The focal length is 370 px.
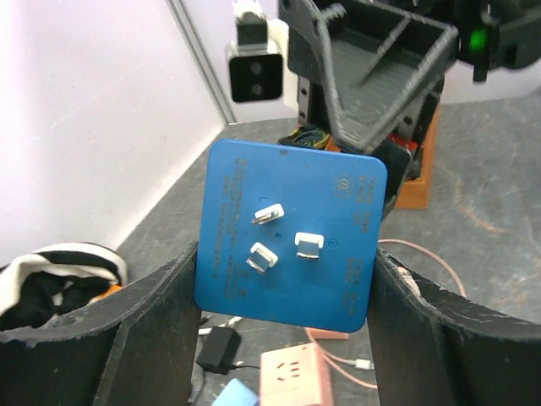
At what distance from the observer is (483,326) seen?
0.216 ft

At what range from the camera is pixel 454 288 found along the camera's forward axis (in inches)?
16.20

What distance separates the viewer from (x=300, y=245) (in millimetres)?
117

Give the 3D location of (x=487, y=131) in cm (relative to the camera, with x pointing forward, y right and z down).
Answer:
(60.0, 36.9, -12.1)

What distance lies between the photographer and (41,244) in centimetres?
63.0

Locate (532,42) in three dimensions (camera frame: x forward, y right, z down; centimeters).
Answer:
(25.2, 18.9, -11.6)

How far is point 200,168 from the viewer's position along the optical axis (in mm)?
854

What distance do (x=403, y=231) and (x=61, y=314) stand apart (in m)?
0.49

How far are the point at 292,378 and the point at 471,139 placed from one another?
0.49 m

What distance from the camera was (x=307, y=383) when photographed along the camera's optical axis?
0.33 meters

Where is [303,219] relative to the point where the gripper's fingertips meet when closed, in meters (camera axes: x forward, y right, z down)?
(-0.029, 0.005, -0.014)

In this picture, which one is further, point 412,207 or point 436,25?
point 412,207

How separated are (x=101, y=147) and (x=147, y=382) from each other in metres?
0.71

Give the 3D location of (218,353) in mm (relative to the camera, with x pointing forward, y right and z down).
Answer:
(428, -60, 176)

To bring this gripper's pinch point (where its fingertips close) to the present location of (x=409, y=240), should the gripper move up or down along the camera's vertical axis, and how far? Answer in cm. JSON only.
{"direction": "down", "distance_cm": 3.2}

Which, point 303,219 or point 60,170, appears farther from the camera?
point 60,170

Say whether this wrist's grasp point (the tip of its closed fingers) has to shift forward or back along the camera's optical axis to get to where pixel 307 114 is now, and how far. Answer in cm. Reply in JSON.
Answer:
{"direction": "forward", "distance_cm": 12.2}

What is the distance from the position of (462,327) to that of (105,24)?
0.83 m

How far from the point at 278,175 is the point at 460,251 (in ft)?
1.33

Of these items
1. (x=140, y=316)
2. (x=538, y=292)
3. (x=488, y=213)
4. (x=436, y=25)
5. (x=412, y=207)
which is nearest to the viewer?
(x=140, y=316)

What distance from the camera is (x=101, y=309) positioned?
0.274 feet

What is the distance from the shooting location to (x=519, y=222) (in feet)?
1.46

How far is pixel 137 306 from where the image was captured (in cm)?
8.5

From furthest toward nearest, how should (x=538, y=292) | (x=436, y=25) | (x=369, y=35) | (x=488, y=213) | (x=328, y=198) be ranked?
(x=488, y=213) → (x=538, y=292) → (x=369, y=35) → (x=436, y=25) → (x=328, y=198)

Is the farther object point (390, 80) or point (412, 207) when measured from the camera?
point (412, 207)

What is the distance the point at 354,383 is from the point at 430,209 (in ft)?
0.89

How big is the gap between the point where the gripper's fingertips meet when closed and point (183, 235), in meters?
0.55
